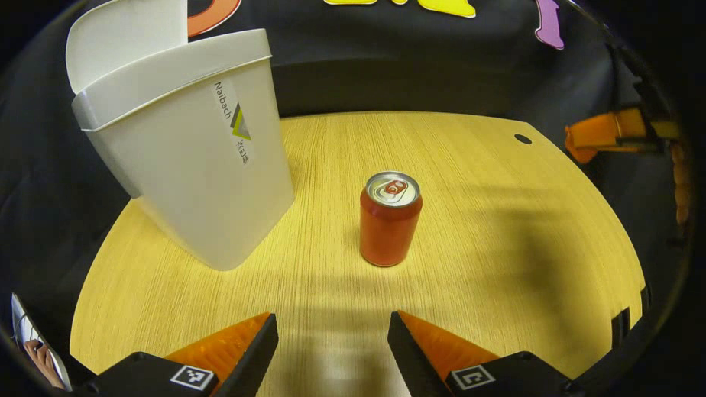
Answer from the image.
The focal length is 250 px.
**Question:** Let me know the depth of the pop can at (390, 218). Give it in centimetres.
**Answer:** 21.6 cm from the camera.

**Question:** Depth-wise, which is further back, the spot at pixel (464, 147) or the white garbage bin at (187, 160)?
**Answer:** I'd go with the spot at pixel (464, 147).

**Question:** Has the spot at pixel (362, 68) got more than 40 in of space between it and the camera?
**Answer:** No.

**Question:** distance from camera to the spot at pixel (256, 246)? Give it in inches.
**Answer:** Maybe 11.7 in.

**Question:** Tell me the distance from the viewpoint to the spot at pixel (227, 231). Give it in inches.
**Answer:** Approximately 9.6 in.

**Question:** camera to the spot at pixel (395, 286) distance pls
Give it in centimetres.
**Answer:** It's roughly 25.6 cm from the lens.

